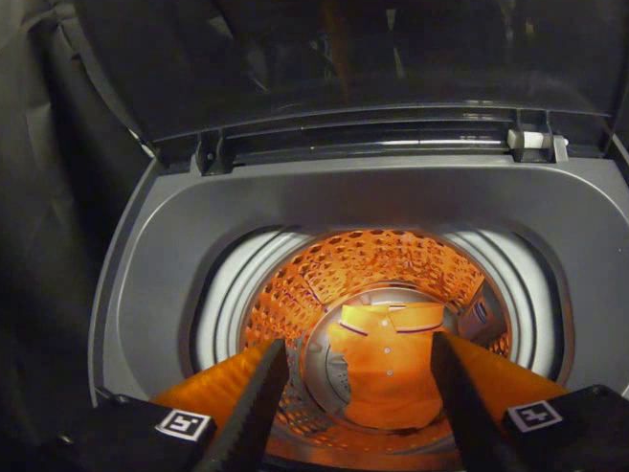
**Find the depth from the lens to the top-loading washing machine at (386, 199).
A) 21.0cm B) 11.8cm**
A

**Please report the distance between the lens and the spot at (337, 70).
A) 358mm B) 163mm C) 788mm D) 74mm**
B

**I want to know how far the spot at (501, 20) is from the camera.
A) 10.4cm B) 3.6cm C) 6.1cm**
A

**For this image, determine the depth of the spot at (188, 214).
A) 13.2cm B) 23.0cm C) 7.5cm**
B

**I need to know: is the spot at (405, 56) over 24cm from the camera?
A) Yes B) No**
B

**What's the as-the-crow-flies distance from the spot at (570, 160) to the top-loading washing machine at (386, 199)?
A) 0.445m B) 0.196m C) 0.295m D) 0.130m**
D

